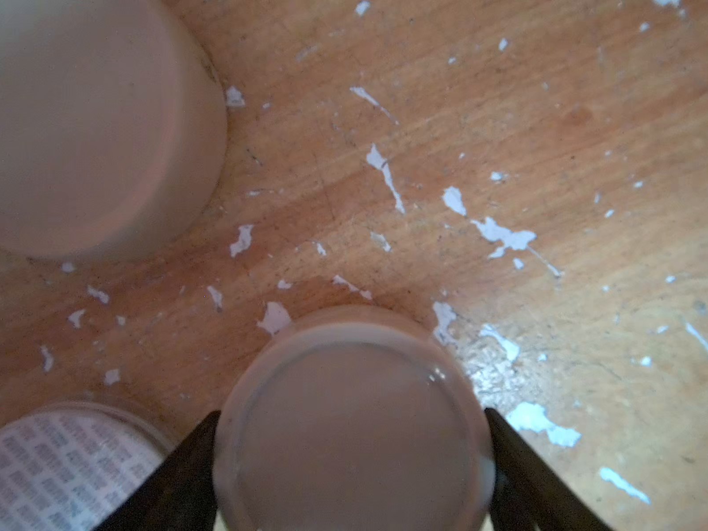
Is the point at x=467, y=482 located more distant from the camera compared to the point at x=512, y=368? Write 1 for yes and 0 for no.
0
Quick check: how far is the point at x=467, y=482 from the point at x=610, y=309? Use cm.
about 7.2 centimeters
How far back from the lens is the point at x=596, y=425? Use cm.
about 10.3 centimeters
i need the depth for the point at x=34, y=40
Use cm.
about 8.1 centimeters
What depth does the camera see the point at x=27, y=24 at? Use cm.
about 8.1 centimeters
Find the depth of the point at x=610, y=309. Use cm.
about 10.1 centimeters
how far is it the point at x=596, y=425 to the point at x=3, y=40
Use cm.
about 21.3 centimeters
